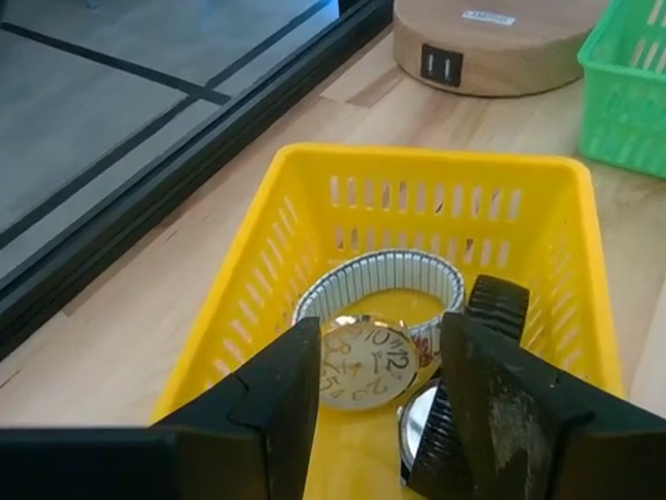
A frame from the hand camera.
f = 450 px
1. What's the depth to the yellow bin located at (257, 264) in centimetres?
15.7
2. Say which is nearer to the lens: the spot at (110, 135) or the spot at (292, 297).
spot at (292, 297)
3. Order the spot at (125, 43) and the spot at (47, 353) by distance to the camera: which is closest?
spot at (47, 353)
